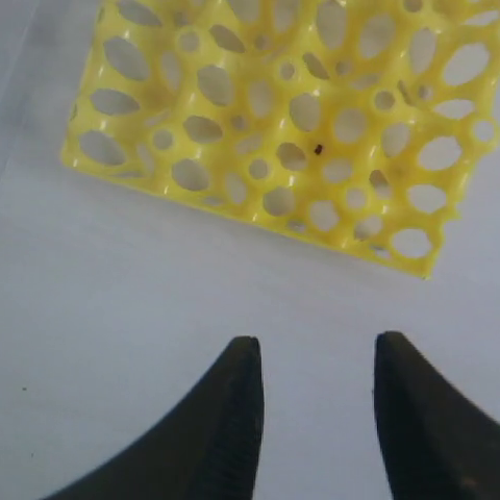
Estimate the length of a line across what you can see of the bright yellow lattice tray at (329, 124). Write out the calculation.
True size ≈ 20.8 cm
Opposite edges: (94, 37), (494, 145)
Apparent size = √((494 − 94)² + (145 − 37)²) = 414 px
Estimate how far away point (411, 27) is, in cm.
25.9
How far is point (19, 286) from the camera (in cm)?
29.5
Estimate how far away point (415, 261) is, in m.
0.270
